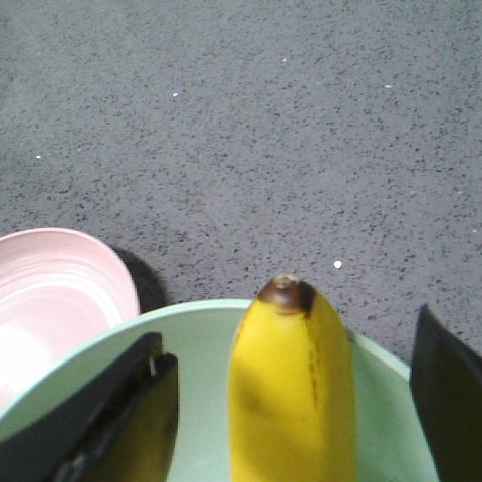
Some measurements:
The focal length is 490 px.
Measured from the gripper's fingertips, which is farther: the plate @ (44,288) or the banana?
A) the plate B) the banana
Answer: A
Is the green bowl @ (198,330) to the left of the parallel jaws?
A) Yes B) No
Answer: A
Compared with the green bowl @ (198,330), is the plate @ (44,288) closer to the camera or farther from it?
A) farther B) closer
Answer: A
